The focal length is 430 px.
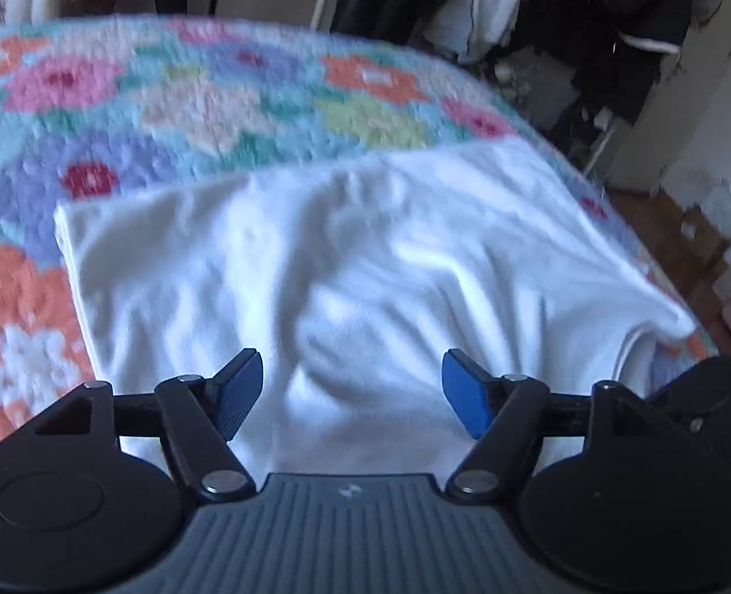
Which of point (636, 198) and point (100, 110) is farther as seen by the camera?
point (636, 198)

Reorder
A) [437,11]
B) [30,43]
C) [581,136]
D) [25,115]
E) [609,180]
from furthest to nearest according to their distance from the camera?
[609,180], [581,136], [437,11], [30,43], [25,115]

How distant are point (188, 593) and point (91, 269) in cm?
20.1

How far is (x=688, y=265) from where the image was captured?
213.4cm

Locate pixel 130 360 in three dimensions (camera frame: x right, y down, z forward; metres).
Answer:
(-0.113, 0.033, 0.185)

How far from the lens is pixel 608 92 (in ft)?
4.137

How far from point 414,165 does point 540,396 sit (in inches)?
12.96

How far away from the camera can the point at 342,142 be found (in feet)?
1.366

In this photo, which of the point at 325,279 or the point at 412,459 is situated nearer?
the point at 412,459

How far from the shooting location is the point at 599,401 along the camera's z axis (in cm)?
8.3

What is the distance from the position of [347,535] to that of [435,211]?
33.3 cm

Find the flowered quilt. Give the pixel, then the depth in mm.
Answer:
[169, 97], 379 mm

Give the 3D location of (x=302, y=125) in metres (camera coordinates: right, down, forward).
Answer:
(-0.065, -0.179, 0.421)

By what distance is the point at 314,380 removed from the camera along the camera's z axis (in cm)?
21.3

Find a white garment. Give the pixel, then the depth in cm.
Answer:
[371, 258], 28.3 cm

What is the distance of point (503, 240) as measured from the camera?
0.341m

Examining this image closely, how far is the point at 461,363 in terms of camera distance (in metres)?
0.129

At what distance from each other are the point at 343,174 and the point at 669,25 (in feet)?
4.173

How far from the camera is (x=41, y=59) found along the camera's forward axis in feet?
1.181
